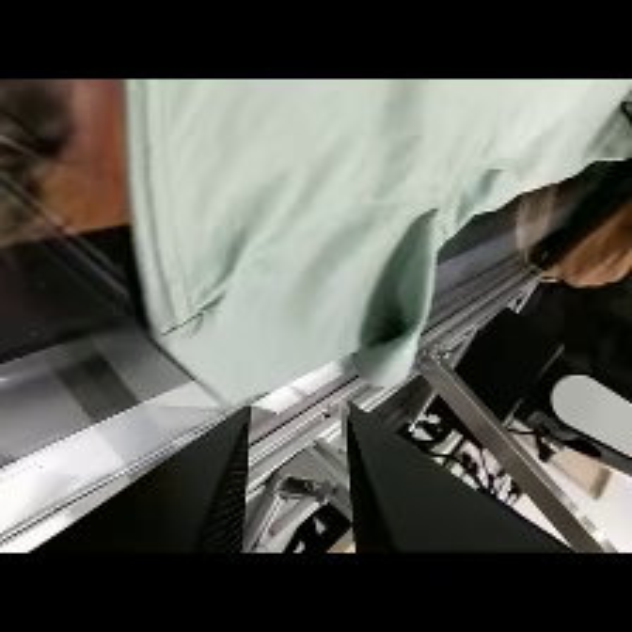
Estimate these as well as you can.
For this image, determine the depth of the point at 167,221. About 19.1 cm
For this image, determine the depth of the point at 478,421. About 51.4 cm
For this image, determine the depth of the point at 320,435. About 43.4 cm
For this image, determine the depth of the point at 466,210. About 40.4 cm
